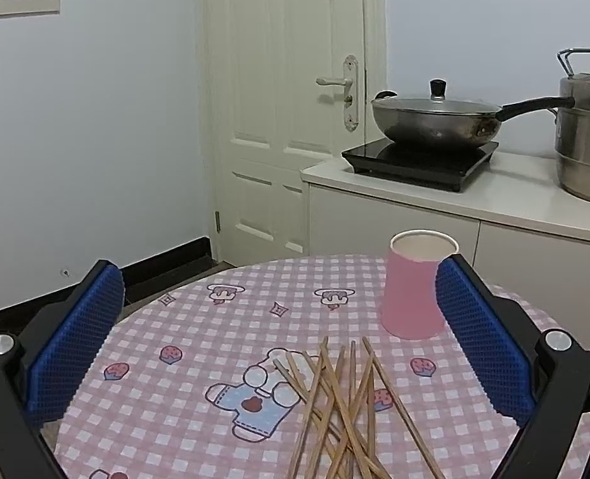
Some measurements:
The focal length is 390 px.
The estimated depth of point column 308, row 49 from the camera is 1.25 m.
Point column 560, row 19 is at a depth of 0.71 m.
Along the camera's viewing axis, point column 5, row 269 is 1.28 m out.
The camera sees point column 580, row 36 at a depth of 0.70 m.
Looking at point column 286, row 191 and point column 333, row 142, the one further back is point column 286, row 191.
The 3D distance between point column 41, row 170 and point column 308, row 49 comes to 1.12 m.
